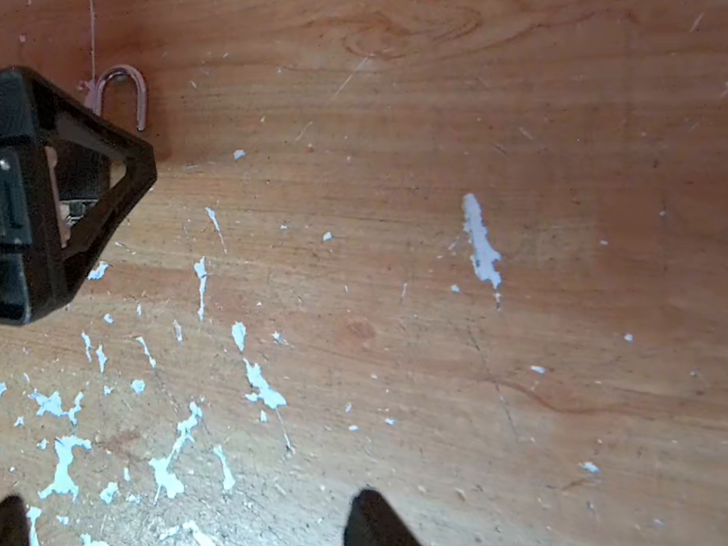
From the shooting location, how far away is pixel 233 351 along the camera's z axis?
225 mm

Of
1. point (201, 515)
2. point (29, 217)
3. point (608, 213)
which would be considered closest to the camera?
point (29, 217)

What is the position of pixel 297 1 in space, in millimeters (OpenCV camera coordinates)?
(-25, -99, 219)

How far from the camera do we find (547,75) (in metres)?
0.202

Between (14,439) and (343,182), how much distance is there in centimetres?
19.0

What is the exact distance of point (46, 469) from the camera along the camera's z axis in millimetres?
245

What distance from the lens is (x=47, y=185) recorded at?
14.4cm

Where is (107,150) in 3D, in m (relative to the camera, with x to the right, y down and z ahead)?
(-0.087, -0.039, 0.183)

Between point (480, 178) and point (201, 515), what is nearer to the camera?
point (480, 178)

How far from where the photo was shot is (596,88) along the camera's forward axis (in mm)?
199

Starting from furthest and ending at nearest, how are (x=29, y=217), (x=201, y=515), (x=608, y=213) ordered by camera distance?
1. (x=201, y=515)
2. (x=608, y=213)
3. (x=29, y=217)

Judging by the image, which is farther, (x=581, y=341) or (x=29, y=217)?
(x=581, y=341)

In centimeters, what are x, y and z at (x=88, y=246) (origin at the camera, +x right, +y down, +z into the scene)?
(-8.7, -0.7, 17.0)

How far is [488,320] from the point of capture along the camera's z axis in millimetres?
207

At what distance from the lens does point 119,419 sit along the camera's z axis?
0.236 metres

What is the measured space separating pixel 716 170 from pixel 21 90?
195 millimetres

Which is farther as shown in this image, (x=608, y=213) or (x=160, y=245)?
(x=160, y=245)

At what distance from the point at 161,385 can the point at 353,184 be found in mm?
109

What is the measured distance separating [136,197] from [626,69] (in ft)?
0.531

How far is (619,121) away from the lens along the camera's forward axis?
19.8 centimetres

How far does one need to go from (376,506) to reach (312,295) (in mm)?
126

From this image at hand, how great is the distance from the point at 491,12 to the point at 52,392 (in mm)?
229

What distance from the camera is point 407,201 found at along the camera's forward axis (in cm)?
21.1
